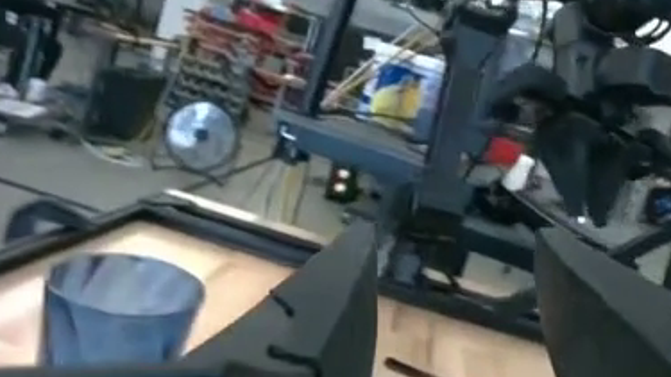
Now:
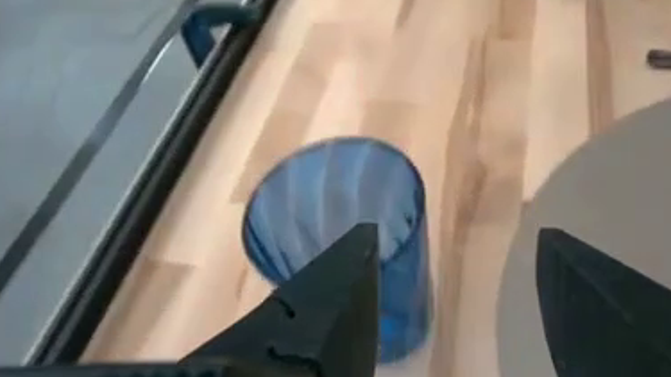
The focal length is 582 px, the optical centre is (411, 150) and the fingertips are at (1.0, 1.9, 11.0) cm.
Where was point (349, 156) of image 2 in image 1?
[158, 271]
